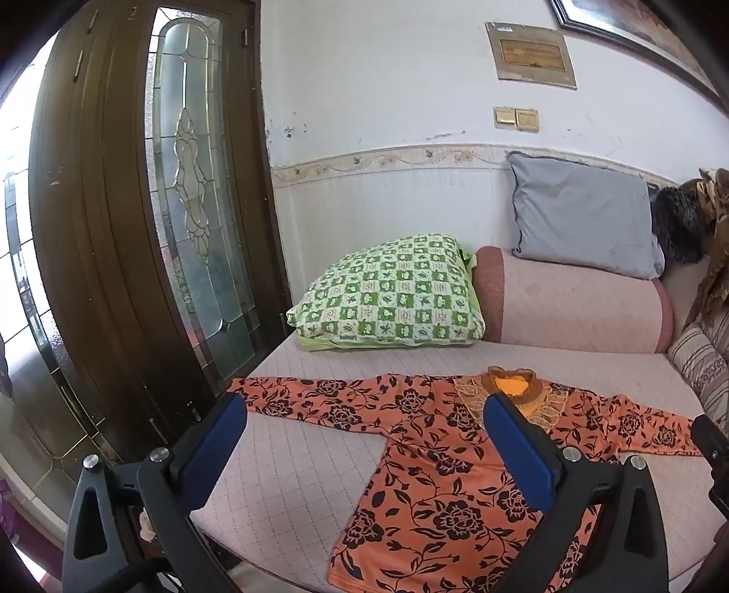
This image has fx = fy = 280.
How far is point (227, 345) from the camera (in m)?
1.01
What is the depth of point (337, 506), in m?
0.36
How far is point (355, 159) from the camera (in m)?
1.02
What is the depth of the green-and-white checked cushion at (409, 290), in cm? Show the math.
Physical span ≈ 47.4 cm
Opposite edges: (304, 294), (472, 288)
Span in pixels = sqrt((472 - 304)^2 + (294 - 288)^2) = 168 px
Distance = focal length * physical span / span in pixels = 280 * 47.4 / 168 = 79.0 cm
